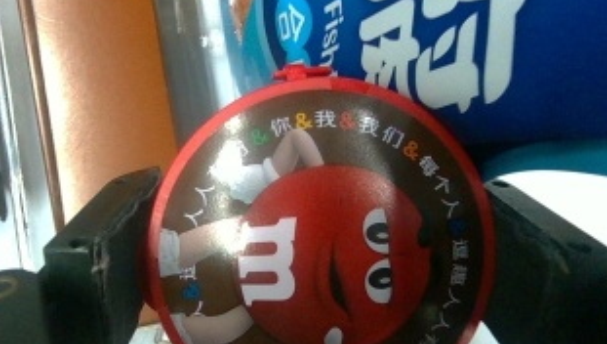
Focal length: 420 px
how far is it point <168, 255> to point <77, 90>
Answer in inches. 4.1 in
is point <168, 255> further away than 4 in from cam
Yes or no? no
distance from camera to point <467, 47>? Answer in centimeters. 7.4 cm
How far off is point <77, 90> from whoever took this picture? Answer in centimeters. 14.4 cm
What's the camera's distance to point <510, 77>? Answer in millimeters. 67 mm
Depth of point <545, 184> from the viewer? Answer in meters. 0.259 m
